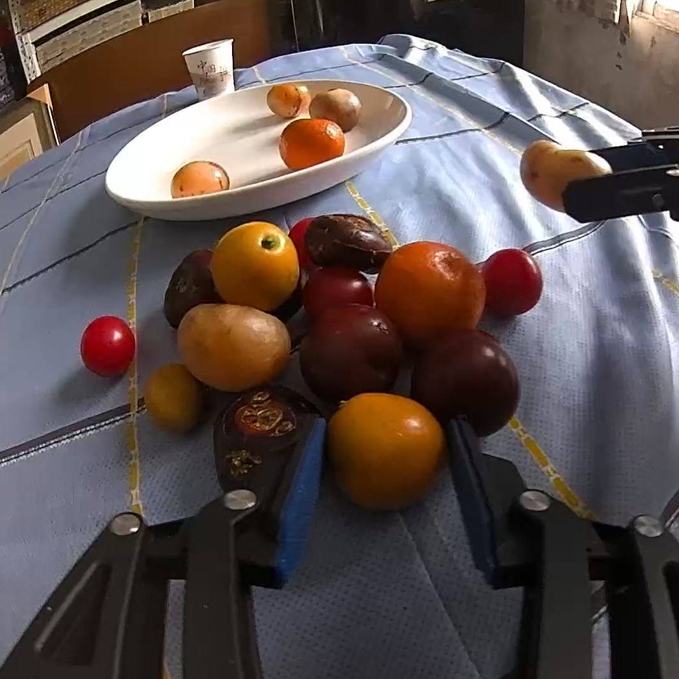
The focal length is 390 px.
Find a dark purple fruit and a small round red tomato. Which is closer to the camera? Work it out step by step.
Dark purple fruit: at (463, 375), depth ≈ 12.9 cm
Small round red tomato: at (513, 278), depth ≈ 17.2 cm
Depths: 12.9 < 17.2
Closer: dark purple fruit
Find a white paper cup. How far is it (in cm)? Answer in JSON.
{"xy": [210, 63], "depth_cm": 39.3}
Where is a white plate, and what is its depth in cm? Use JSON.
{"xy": [234, 132], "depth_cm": 32.8}
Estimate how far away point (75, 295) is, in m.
0.203
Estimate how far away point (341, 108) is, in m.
0.287
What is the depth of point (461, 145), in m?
0.310
